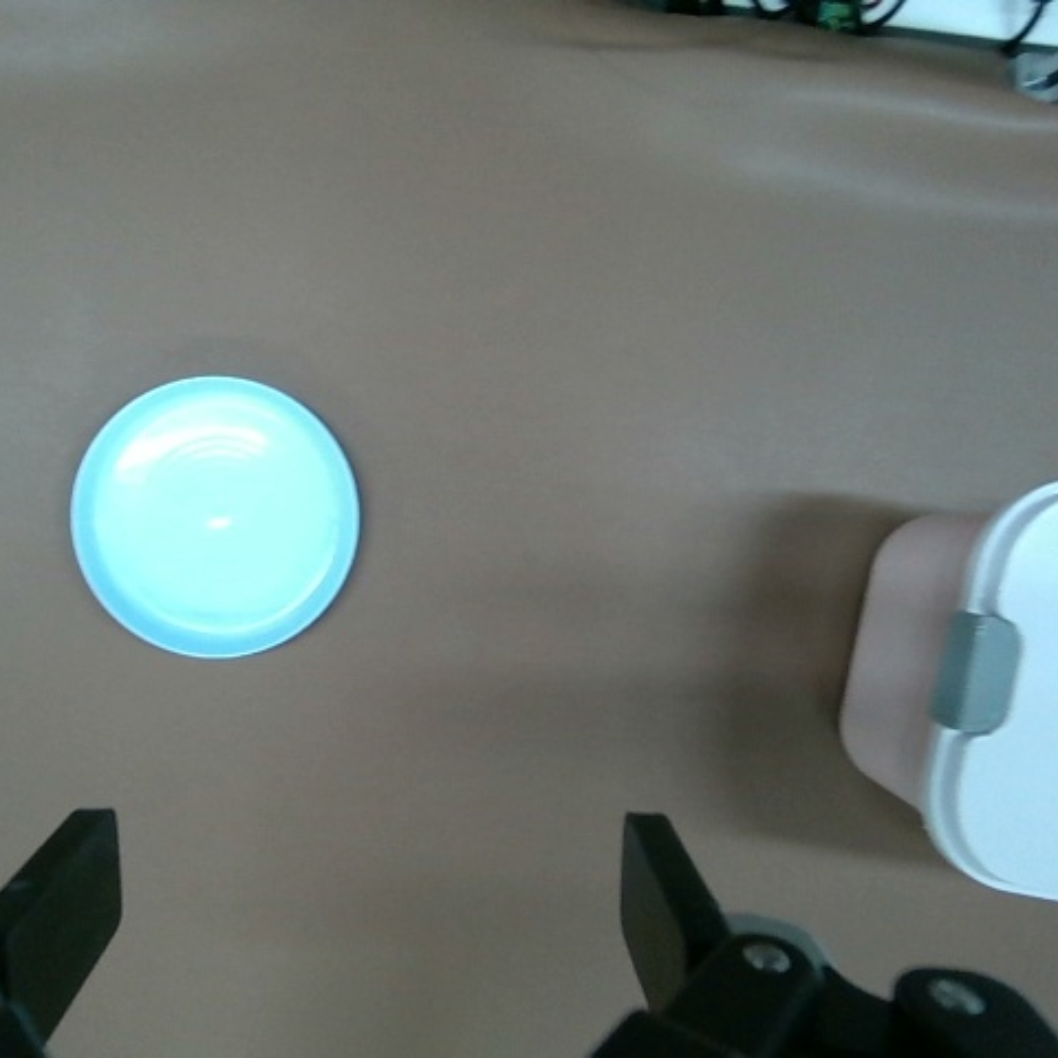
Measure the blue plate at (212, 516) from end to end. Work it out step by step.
Actual span: about 18.8 cm
Edges: (71, 517), (358, 517)
Span in the image = 358 - 71 = 287 px
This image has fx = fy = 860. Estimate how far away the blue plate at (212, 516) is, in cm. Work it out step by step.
Depth = focal length * actual span / span in the image = 860 * 18.8 / 287 = 56.3 cm
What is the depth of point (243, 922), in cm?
59.5
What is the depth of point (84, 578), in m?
0.58
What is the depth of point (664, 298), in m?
0.60
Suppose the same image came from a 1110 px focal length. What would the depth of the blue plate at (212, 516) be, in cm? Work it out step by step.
Depth = focal length * actual span / span in the image = 1110 * 18.8 / 287 = 72.7 cm
